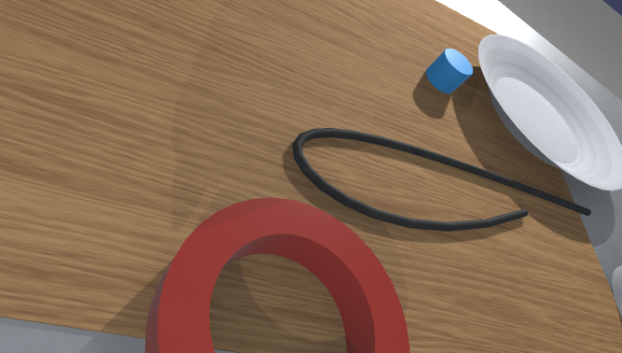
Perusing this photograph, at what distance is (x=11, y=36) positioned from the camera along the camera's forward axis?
0.208 metres

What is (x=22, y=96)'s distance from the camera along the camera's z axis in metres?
0.195

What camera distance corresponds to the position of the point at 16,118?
188 millimetres

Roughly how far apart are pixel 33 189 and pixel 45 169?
0.42 inches

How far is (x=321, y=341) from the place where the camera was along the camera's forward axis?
0.204 m

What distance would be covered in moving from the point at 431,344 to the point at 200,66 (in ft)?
0.682

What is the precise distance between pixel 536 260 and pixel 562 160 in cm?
14.7

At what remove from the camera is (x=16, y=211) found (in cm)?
16.9

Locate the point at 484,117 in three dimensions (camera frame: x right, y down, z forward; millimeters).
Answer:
(160, -55, 400)

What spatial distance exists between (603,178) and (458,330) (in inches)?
10.26

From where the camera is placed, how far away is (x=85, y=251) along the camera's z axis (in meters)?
0.174

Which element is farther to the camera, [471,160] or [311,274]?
[471,160]

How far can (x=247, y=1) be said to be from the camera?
1.047ft

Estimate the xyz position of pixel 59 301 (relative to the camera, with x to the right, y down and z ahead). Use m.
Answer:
(-0.096, 0.047, 0.160)

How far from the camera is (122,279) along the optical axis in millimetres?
175
